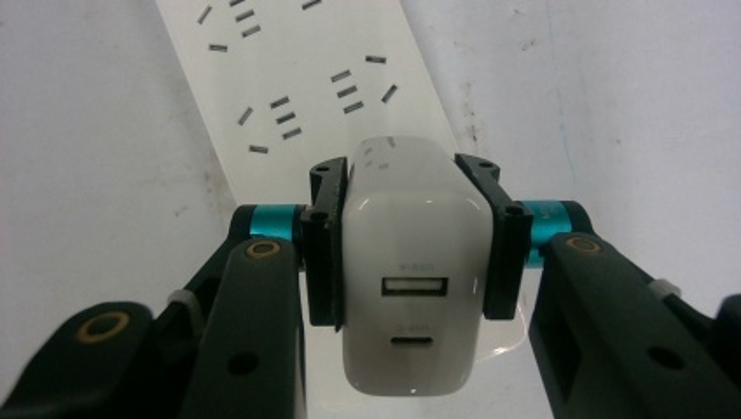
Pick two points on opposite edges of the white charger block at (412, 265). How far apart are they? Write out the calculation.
Actual span: about 3.2 cm
Edge pixels: (342, 265), (485, 267)
Span in pixels = sqrt((485 - 342)^2 + (267 - 265)^2) = 143 px
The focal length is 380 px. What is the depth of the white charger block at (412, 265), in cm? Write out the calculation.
Depth = focal length * actual span / span in pixels = 380 * 3.2 / 143 = 8.5 cm
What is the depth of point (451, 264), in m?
0.084
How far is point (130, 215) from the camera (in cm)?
18.1
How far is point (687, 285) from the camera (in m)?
0.163
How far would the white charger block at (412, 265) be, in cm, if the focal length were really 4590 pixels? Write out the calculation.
Depth = focal length * actual span / span in pixels = 4590 * 3.2 / 143 = 102.7 cm
